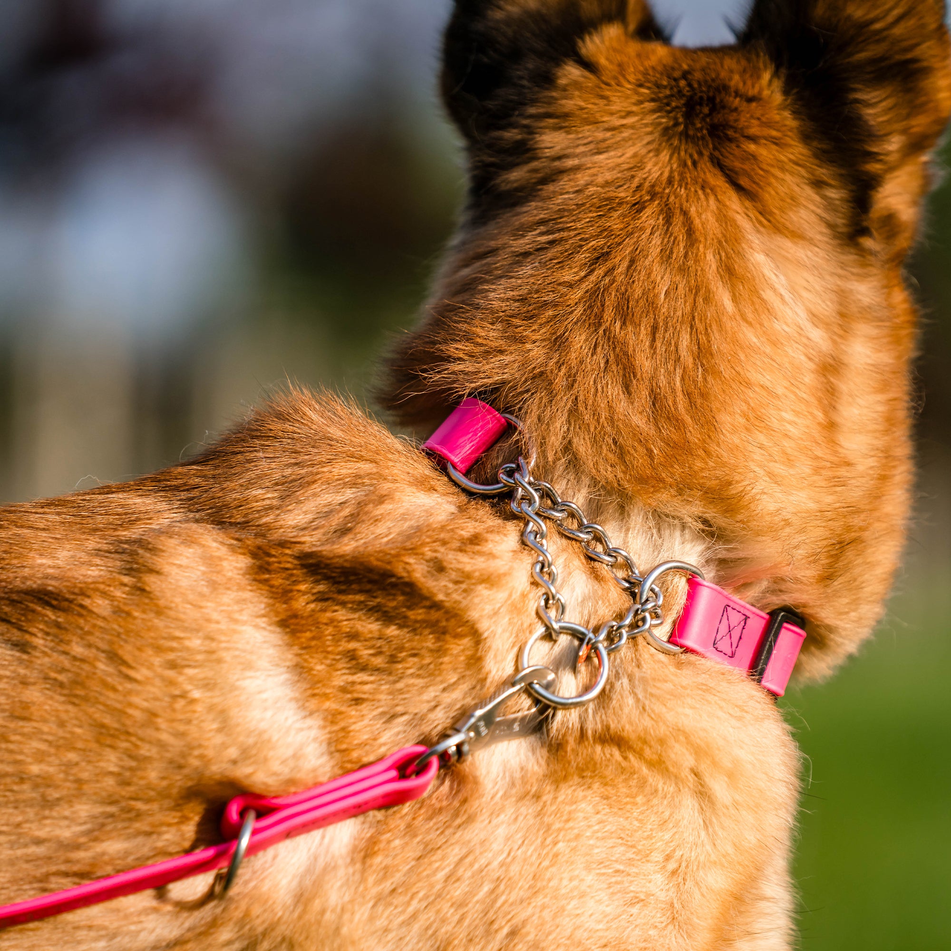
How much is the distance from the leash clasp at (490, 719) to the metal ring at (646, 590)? 0.073 metres.
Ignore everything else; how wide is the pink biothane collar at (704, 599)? 0.024 metres.
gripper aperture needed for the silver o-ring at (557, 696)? 0.028 metres.
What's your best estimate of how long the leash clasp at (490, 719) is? 0.054 metres.
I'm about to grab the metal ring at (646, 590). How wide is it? 0.031 metres.
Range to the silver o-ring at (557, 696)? 0.429 metres.
